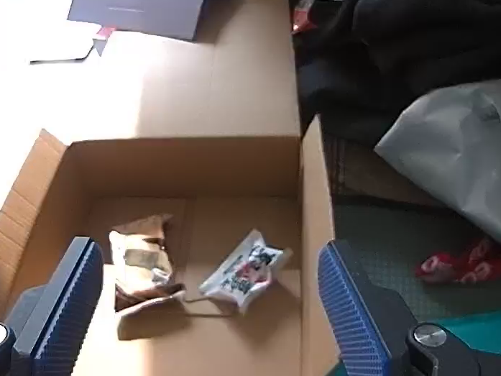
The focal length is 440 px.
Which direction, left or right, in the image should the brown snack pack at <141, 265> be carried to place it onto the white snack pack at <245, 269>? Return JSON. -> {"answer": "right"}
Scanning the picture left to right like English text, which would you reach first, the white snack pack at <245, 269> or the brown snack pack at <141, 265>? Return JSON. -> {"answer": "the brown snack pack"}
